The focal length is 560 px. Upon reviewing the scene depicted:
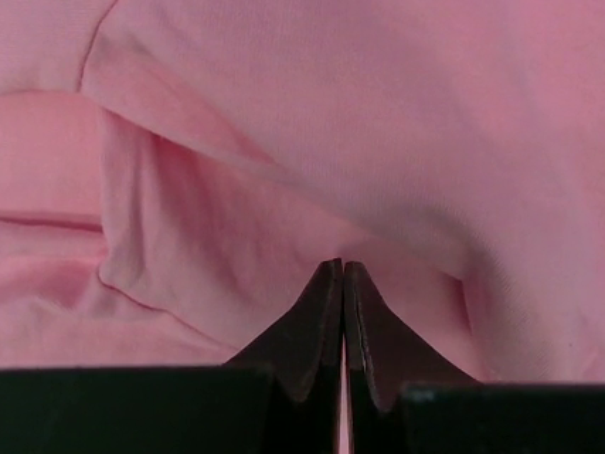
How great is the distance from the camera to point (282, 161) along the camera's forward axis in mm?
136

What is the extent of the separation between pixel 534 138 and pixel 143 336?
0.119 metres

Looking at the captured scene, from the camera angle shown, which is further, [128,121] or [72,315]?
[72,315]

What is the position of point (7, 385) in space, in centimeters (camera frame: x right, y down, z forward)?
(-1.8, 1.0, 3.5)

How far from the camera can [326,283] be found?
0.413 ft

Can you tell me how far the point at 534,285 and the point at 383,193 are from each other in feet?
0.169

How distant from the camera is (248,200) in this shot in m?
0.149

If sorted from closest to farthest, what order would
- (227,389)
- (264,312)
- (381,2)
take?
(227,389)
(381,2)
(264,312)

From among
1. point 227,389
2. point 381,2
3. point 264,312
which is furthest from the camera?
point 264,312

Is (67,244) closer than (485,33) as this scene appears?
No

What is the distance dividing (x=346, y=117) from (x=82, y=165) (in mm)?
71

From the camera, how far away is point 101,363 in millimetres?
168

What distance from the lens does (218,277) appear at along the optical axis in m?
0.148

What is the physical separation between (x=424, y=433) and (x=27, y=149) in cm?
14.5

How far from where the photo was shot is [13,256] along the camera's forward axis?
16.2cm

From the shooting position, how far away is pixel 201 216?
0.145 metres

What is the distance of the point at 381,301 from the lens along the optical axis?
114 millimetres

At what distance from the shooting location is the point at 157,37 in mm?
123

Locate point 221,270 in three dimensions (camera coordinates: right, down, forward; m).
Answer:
(-0.021, 0.011, 0.148)

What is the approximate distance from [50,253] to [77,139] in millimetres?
35

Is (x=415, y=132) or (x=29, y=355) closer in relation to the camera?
(x=415, y=132)

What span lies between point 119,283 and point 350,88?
0.077m

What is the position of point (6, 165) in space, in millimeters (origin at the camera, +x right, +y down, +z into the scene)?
(-78, -16, 152)
